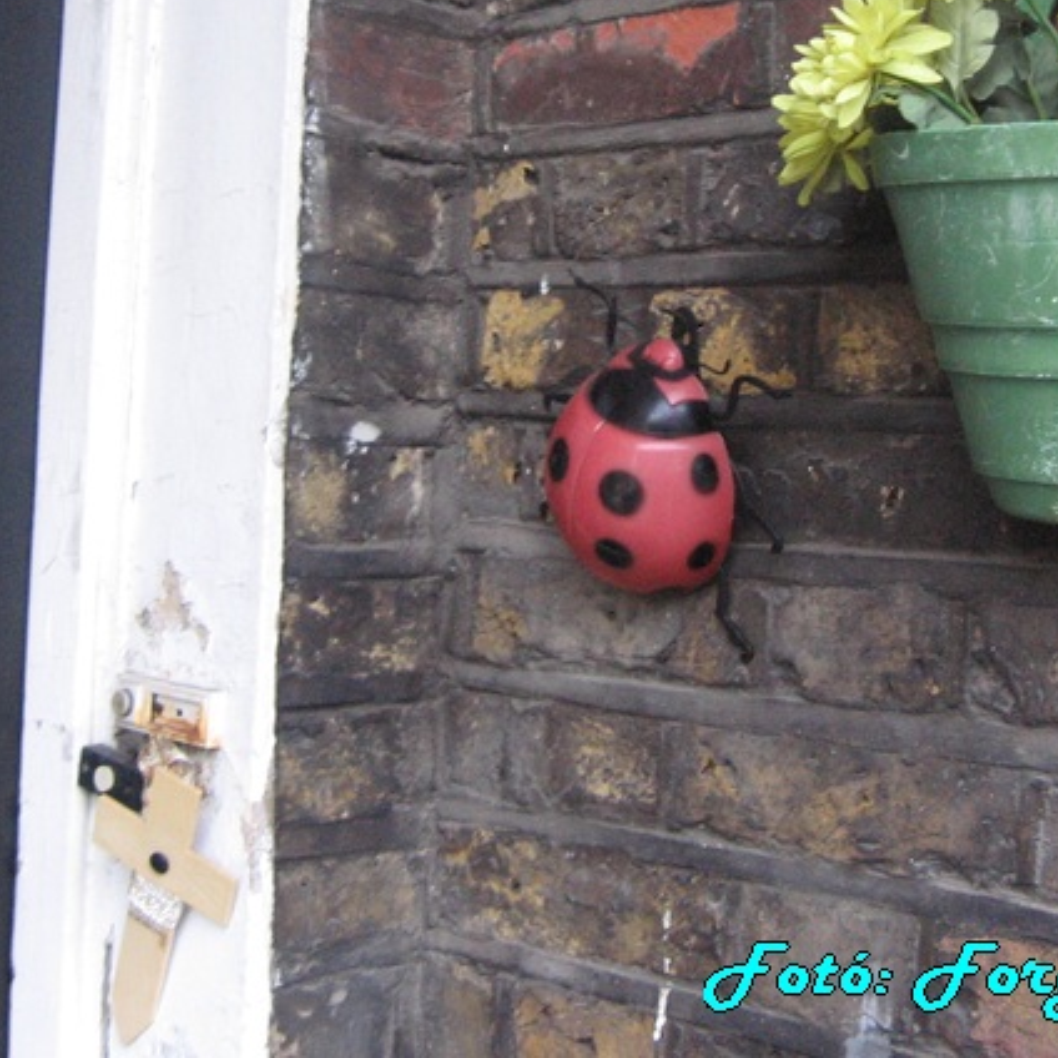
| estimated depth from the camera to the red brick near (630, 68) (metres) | 1.5 |
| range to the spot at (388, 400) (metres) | 1.5 |
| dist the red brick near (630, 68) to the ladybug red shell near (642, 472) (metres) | 0.3 |
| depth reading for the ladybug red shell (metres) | 1.4 |
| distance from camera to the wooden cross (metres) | 1.5 |
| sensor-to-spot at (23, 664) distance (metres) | 1.5 |
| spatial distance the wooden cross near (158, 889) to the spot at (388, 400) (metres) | 0.3 |
